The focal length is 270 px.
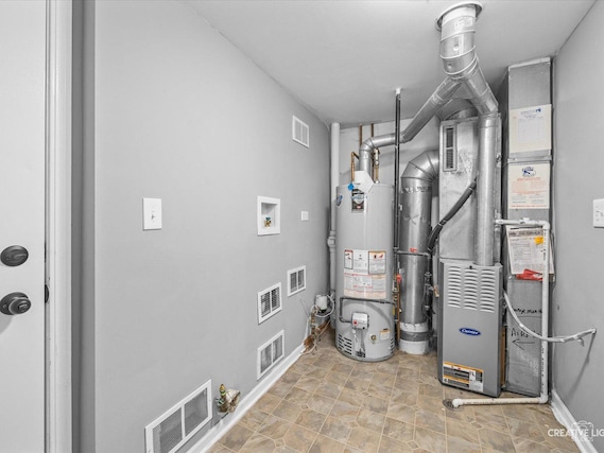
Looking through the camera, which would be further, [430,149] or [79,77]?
[430,149]

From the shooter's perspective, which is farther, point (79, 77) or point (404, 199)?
point (404, 199)

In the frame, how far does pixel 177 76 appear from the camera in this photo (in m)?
1.33

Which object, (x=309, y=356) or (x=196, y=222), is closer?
(x=196, y=222)

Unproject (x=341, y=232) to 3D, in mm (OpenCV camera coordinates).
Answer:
(372, 62, 2693)

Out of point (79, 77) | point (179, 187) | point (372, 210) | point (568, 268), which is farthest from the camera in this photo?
point (372, 210)

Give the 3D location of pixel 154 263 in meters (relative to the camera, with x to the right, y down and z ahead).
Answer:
(-0.68, 0.17, 1.22)

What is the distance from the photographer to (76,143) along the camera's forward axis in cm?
100

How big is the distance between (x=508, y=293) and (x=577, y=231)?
628 millimetres

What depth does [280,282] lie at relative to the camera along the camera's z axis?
2.30 metres

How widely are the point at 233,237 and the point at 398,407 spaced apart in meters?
1.62

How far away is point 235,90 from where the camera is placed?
1744 mm

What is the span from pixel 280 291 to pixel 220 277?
30.5 inches

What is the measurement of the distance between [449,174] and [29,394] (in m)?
2.91

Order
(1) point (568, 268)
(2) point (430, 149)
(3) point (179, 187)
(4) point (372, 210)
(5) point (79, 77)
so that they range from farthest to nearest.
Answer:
(2) point (430, 149), (4) point (372, 210), (1) point (568, 268), (3) point (179, 187), (5) point (79, 77)

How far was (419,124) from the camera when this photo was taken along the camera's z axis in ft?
8.34

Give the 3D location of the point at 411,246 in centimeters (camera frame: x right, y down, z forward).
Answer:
(108, 20, 280)

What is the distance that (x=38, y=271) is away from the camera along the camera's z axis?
0.92 metres

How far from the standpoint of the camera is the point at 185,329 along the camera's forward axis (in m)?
1.39

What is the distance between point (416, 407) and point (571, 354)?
983 millimetres

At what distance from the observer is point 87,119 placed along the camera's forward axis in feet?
3.26

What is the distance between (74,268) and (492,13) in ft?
7.85

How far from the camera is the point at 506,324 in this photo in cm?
211
